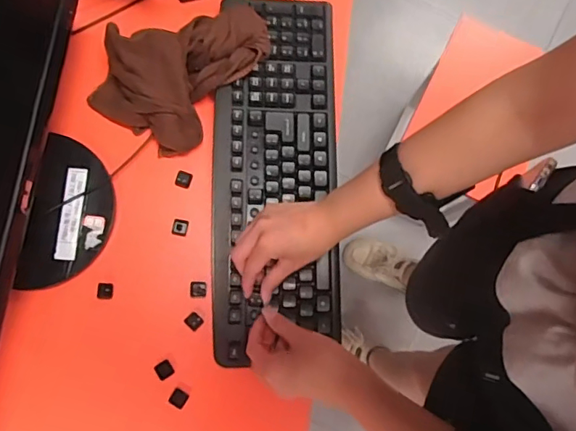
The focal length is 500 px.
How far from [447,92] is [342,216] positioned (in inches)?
29.37

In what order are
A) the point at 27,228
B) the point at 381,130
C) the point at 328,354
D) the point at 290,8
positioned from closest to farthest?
the point at 328,354 → the point at 27,228 → the point at 290,8 → the point at 381,130

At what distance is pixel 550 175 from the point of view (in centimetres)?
48.8

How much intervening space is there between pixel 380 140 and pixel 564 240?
3.640 ft

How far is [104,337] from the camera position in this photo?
1.810 feet

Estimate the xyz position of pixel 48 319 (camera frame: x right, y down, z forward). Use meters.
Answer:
(-0.270, 0.117, 0.558)

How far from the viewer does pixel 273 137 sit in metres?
0.585

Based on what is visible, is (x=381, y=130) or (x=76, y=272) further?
(x=381, y=130)

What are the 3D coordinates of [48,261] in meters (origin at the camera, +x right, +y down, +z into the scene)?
(-0.270, 0.051, 0.556)

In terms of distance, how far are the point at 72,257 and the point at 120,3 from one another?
13.19 inches

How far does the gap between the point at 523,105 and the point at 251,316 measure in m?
0.348

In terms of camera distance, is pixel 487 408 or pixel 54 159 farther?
pixel 54 159

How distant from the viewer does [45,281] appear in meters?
0.556

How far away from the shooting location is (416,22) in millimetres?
1562

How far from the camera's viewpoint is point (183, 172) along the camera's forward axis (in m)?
0.588

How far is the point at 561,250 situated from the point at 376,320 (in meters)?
1.018

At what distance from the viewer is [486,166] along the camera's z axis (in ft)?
1.281

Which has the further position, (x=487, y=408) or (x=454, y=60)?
(x=454, y=60)

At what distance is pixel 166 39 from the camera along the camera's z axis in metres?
0.530

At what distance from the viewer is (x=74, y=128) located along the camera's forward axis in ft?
1.945

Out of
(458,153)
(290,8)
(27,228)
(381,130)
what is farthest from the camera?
(381,130)

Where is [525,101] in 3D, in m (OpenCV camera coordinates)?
(0.162, -0.078, 0.338)

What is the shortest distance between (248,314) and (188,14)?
38.8 cm
